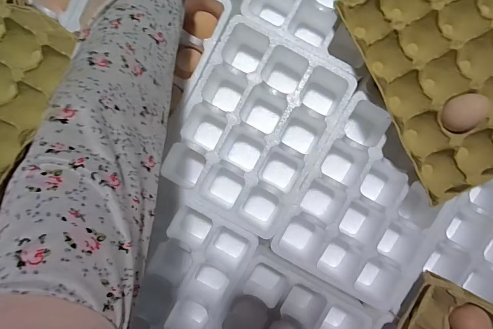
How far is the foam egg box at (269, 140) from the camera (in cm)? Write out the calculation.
Opposite edges: (298, 45), (211, 207)
True size ≈ 26.3 cm
Apparent size = √((298 − 211)² + (207 − 45)²) = 184 px
Focal length ≈ 330 px
Depth = focal length × true size ÷ apparent size = 330 × 26.3 ÷ 184 = 47.2 cm
